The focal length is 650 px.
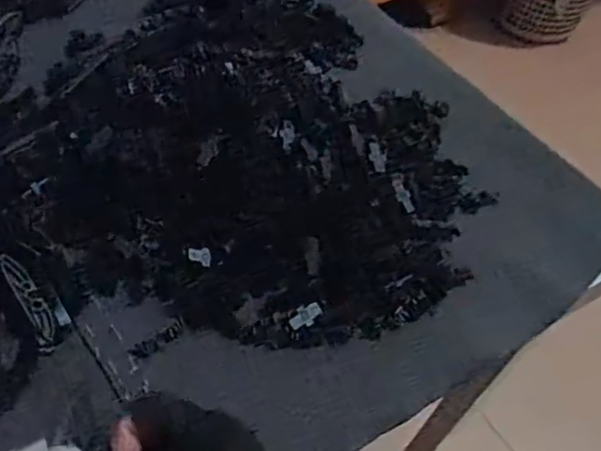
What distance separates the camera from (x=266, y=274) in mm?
447

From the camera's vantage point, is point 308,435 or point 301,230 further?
point 301,230

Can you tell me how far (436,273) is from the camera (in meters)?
0.466

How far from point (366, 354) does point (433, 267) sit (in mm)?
83

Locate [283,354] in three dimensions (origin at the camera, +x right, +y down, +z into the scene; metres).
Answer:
(-0.012, 0.084, 0.420)

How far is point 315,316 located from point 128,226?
0.146 metres

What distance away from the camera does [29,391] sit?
384 mm

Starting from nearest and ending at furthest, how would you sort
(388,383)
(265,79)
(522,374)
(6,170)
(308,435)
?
(308,435) → (388,383) → (6,170) → (265,79) → (522,374)

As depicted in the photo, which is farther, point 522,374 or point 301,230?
point 522,374

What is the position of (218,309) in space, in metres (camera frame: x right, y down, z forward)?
(-0.055, 0.057, 0.433)

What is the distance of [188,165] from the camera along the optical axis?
0.463 meters

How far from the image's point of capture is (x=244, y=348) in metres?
0.419

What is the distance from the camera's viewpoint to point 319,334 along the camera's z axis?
43.2 centimetres

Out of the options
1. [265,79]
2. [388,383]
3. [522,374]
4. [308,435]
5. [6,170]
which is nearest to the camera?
[308,435]

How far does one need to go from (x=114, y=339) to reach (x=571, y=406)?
0.655 meters

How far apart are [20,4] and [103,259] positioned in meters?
0.321

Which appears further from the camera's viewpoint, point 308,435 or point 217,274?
point 217,274

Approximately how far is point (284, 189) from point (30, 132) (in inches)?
8.21

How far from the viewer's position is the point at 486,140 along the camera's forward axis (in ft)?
1.890

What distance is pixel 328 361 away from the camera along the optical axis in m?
0.421

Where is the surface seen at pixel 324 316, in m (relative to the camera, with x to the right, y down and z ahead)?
(0.015, 0.061, 0.439)

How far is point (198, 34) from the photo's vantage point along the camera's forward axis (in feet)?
1.914

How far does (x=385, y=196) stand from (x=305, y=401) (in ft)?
0.575
